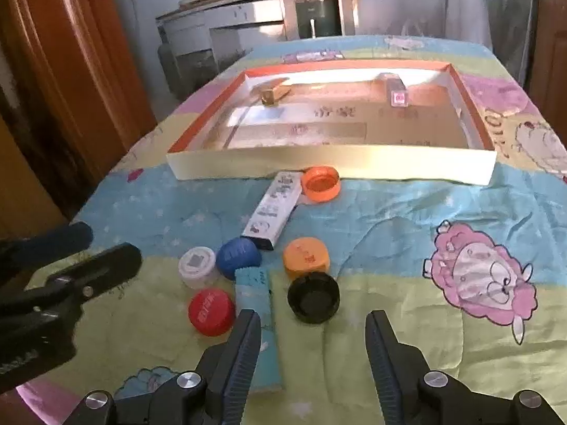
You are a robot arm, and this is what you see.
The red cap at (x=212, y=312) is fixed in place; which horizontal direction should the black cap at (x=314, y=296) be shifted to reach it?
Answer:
left
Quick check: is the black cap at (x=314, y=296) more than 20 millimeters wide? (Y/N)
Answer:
Y
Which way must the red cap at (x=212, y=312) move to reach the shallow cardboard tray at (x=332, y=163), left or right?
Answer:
right
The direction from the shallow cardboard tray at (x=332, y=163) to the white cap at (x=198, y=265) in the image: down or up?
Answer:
down
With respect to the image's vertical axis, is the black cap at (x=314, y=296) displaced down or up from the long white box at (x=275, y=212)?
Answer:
down
